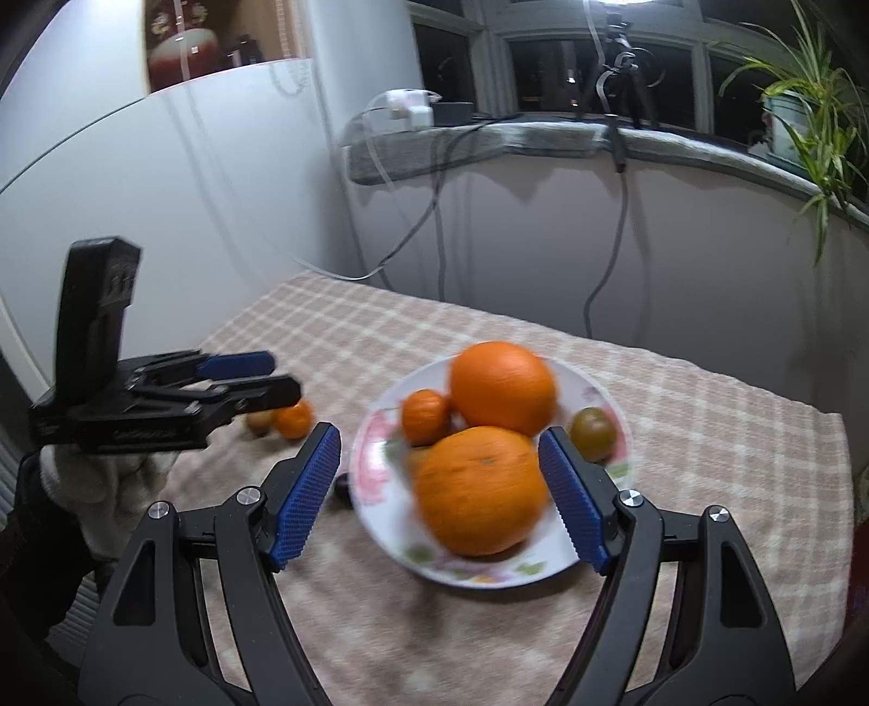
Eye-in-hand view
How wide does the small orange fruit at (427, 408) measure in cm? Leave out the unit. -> 3.2
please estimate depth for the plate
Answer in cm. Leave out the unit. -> 19.1
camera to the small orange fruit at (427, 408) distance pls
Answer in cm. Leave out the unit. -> 21.2
